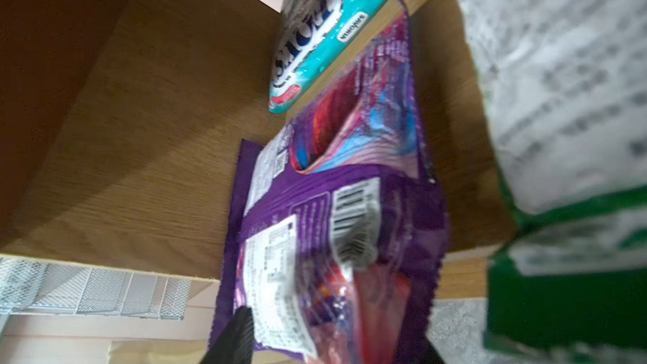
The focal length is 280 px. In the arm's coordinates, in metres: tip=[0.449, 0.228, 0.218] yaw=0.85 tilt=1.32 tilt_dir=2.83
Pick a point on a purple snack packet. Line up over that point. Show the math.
Purple snack packet: pixel (326, 218)
Where the gripper would land: (314, 319)
Error right in the image ≈ 0.023 m
Error up in the image ≈ 0.023 m
Image right, in the arm's axes = (cos(yaw), sin(yaw)) = (cos(0.85), sin(0.85)) = (0.660, 0.751)
Image up, in the arm's axes = (-sin(yaw), cos(yaw)) = (-0.751, 0.660)
Move = error right * image right + error up * image up = 0.023 * (0.660, 0.751) + 0.023 * (-0.751, 0.660) = (-0.002, 0.032) m
Goal = tip + move = (0.449, 0.228) + (-0.002, 0.032) = (0.447, 0.260) m
Distance to move = sqrt((-0.002)^2 + 0.032^2) = 0.032 m
Lined up to begin with (within 0.02 m)? 0.032 >= 0.02, so no
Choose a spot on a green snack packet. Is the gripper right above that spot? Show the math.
Green snack packet: pixel (607, 132)
Where the gripper would land: (314, 319)
Error right in the image ≈ 0.087 m
Error up in the image ≈ 0.014 m
Image right, in the arm's axes = (cos(yaw), sin(yaw)) = (cos(0.85), sin(0.85)) = (0.660, 0.751)
Image up, in the arm's axes = (-sin(yaw), cos(yaw)) = (-0.751, 0.660)
Move = error right * image right + error up * image up = 0.087 * (0.660, 0.751) + 0.014 * (-0.751, 0.660) = (0.047, 0.075) m
Goal = tip + move = (0.449, 0.228) + (0.047, 0.075) = (0.496, 0.303) m
Distance to move = sqrt(0.047^2 + 0.075^2) = 0.089 m
Lined up (within 0.02 m)? 0.089 >= 0.02, so no
